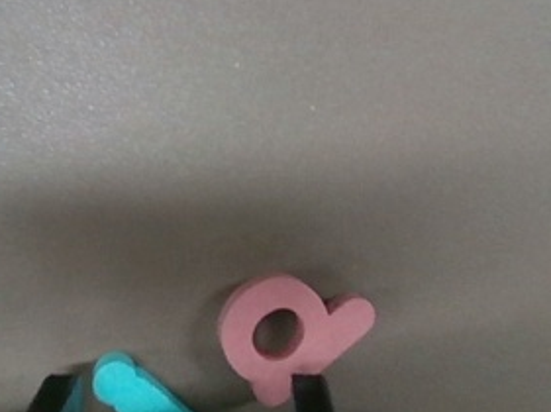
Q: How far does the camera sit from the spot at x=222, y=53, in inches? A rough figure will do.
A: It's 7 inches away.
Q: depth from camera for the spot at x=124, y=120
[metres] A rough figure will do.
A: Estimated at 0.17 metres.
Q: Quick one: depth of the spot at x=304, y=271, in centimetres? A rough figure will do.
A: Its depth is about 18 centimetres.
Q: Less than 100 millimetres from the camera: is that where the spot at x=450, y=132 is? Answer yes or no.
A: No.
